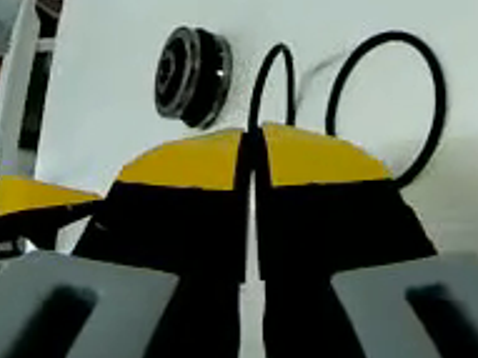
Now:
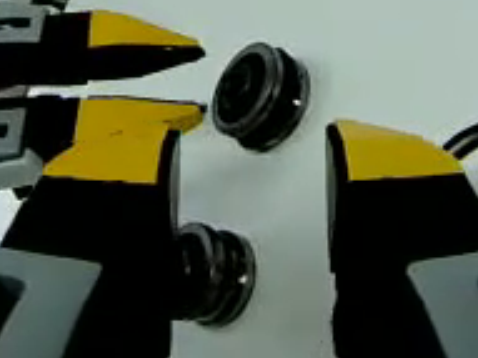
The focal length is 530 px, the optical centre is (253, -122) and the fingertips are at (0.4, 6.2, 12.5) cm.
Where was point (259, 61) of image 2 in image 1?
[180, 44]
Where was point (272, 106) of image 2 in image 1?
[196, 79]
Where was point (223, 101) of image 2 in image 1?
[159, 87]
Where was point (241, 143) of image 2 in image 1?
[182, 121]
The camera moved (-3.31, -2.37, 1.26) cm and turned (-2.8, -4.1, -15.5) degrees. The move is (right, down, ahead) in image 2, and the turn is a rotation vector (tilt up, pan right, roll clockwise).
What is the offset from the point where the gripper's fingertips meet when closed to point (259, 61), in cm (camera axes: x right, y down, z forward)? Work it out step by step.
In image 1: (180, 44)
Lens distortion: small
With the camera's turn undone = (180, 44) rotated by (2.8, 4.1, 15.5) degrees = (181, -5)
Parallax in x = 181 - 259 = -78 px
Pixels from centre = 181 - 253 = -72 px
Depth = (focal length × move right - pixels from centre × move ahead) / parallax = (530 × (-3.31) - (-72) × 1.26) / (-78) = (-1754.3 - (-90.72)) / (-78) = -1663.58 / (-78) = 21.3 cm
Right of the camera ≈ 0.2 cm
Down from the camera ≈ 7.7 cm
From the fingertips = (right, down, depth) - fingertips = (0.2, 7.7, 21.3) - (0.4, 6.2, 12.5) = (-0.2, 1.5, 8.8) cm
If I closed now, would that point be between the fingertips? no
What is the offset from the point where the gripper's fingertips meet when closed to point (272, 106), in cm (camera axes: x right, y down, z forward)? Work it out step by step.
In image 1: (196, 79)
Lens distortion: too large to triangulate
Estimated depth ≈ 18.6 cm
Right of the camera ≈ 0.7 cm
Down from the camera ≈ 8.6 cm
From the fingertips = (right, down, depth) - fingertips = (0.7, 8.6, 18.6) - (0.4, 6.2, 12.5) = (0.3, 2.4, 6.1) cm
If I closed now, would that point be between the fingertips? no
